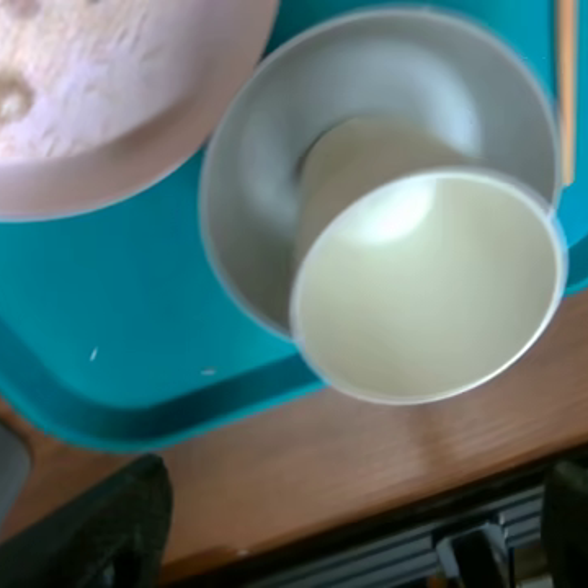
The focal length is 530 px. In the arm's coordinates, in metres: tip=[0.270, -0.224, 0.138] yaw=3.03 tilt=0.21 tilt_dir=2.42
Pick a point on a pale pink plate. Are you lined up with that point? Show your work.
Pale pink plate: pixel (33, 82)
Going straight down, the gripper lands at: (318, 305)
Gap right in the image ~ -0.082 m
Gap up in the image ~ 0.044 m
Image right, in the arm's axes = (cos(yaw), sin(yaw)) = (cos(3.03), sin(3.03)) = (-0.994, 0.111)
Image up, in the arm's axes = (-sin(yaw), cos(yaw)) = (-0.111, -0.994)
Move = gap right * image right + gap up * image up = -0.082 * (-0.994, 0.111) + 0.044 * (-0.111, -0.994) = (0.077, -0.053) m
Goal = tip + move = (0.270, -0.224) + (0.077, -0.053) = (0.347, -0.277) m
Distance to move = sqrt(0.077**2 + (-0.053)**2) = 0.093 m
Lined up (within 0.02 m)? 0.093 >= 0.02, so no
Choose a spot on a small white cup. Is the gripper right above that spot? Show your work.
Small white cup: pixel (427, 285)
Going straight down, the gripper lands at: (318, 305)
Gap right in the image ~ 0.037 m
Gap up in the image ~ -0.010 m (measured parallel to the ground, though from here the point appears above the landing spot)
Image right, in the arm's axes = (cos(yaw), sin(yaw)) = (cos(3.03), sin(3.03)) = (-0.994, 0.111)
Image up, in the arm's axes = (-sin(yaw), cos(yaw)) = (-0.111, -0.994)
Move = gap right * image right + gap up * image up = 0.037 * (-0.994, 0.111) + (-0.010) * (-0.111, -0.994) = (-0.036, 0.014) m
Goal = tip + move = (0.270, -0.224) + (-0.036, 0.014) = (0.234, -0.210) m
Distance to move = sqrt((-0.036)**2 + 0.014**2) = 0.039 m
Lined up (within 0.02 m)? 0.039 >= 0.02, so no
